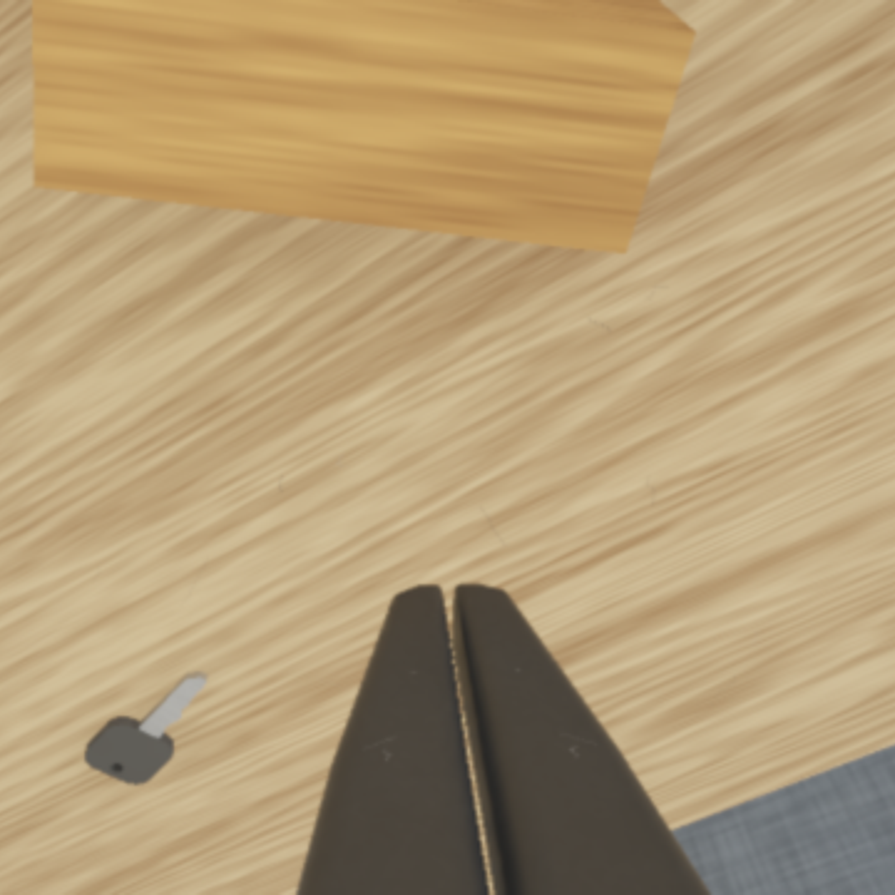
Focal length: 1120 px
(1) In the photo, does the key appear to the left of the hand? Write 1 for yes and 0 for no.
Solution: 1
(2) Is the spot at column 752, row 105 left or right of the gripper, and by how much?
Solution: 8 centimetres right
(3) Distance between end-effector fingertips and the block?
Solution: about 12 centimetres
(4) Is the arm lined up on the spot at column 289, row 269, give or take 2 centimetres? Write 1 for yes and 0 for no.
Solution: 0
